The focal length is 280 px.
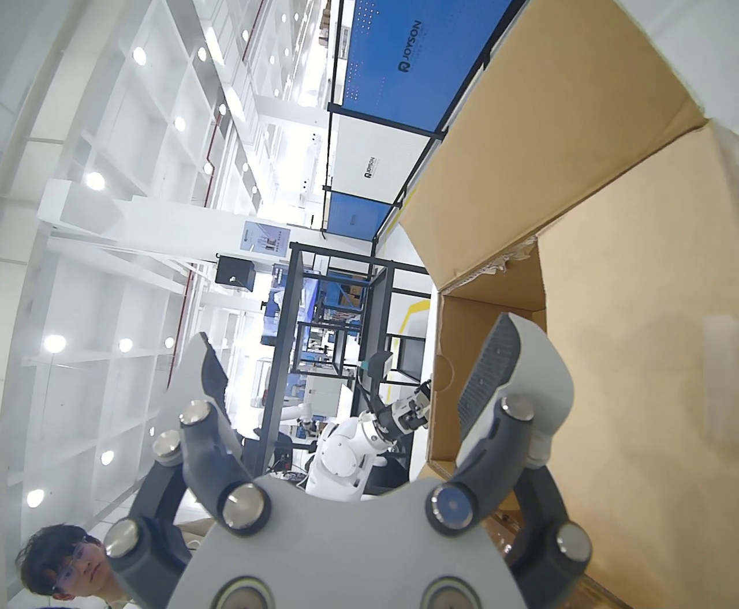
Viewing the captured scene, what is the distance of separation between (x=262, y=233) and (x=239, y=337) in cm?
248.8

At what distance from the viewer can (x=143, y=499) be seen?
0.067m

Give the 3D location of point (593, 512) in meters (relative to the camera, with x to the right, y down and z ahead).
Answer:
(0.128, 0.112, 0.144)

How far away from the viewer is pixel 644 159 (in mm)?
134

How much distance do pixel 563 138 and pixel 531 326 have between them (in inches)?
5.92

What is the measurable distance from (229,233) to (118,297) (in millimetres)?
1844

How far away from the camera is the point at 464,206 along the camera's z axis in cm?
27.3

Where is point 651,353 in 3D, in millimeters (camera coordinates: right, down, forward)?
(143, 22, 129)

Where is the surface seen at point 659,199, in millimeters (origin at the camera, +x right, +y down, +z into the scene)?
(154, -57, 130)

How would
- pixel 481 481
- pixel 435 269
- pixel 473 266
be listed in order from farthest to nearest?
pixel 435 269, pixel 473 266, pixel 481 481

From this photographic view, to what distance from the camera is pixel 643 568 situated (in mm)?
113

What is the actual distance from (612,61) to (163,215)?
14.775ft

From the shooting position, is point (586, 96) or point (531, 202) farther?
point (531, 202)

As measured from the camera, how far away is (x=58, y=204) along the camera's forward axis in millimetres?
2655

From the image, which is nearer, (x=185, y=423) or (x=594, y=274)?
(x=185, y=423)

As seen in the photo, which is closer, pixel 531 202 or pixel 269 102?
pixel 531 202

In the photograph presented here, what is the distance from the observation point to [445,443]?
0.348m

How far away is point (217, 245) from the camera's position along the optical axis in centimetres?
369.7

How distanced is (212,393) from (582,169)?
22.7 cm

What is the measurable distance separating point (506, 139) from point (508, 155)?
0.038 ft

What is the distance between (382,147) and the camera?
8.849 feet

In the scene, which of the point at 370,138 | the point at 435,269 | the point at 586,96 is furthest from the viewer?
the point at 370,138

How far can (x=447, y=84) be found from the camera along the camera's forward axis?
192.2 centimetres
